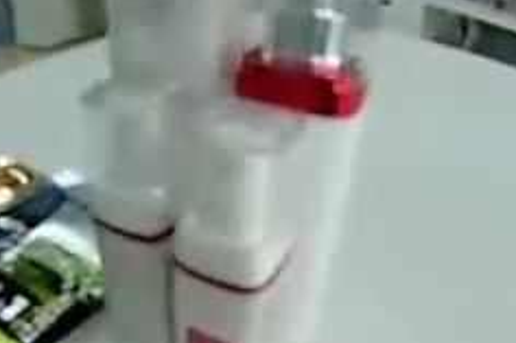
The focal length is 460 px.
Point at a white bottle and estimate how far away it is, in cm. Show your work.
Position in the image: (232, 241)
Opposite edges: (175, 253), (281, 273)
Span in the image = √((281 − 175)² + (273 − 253)²) = 108 px
Actual span ≈ 2.9 cm
Distance = focal length × actual span / span in the image = 460 × 2.9 / 108 = 12.4 cm
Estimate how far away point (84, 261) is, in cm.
24.6
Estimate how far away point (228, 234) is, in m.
0.12
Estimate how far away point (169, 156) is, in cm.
12.9
